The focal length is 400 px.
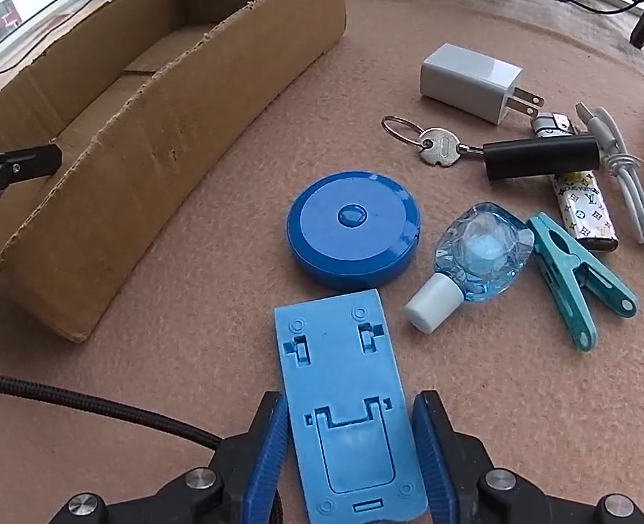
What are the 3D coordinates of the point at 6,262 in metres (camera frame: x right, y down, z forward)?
(-0.102, -0.003, 0.101)

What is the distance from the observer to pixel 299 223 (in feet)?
0.49

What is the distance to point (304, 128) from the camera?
19.8 cm

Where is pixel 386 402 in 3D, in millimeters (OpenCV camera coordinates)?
(19, 42, 114)

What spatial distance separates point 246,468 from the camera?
7.9 centimetres

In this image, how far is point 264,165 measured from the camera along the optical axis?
18.7 cm

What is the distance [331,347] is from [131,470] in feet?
0.28

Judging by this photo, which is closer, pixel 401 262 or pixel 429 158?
pixel 401 262

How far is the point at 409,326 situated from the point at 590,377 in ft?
0.23

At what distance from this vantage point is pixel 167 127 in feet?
0.47

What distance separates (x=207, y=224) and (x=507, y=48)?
22.7cm

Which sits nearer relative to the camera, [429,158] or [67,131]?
[429,158]

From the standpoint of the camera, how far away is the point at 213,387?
13.3 centimetres

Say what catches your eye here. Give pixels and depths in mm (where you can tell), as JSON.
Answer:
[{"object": "light blue phone stand", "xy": [348, 420], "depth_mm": 112}, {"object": "small clear bottle", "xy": [469, 263]}, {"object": "cardboard box", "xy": [165, 106], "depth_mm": 139}, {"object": "round blue case", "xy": [354, 227], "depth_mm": 144}, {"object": "key", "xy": [436, 149], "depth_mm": 176}, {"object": "white charger", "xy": [472, 84], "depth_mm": 176}]

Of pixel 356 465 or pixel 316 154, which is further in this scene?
pixel 316 154

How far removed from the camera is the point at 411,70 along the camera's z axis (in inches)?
8.61

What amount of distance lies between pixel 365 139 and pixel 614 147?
12.4 cm

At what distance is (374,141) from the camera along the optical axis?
0.614 ft
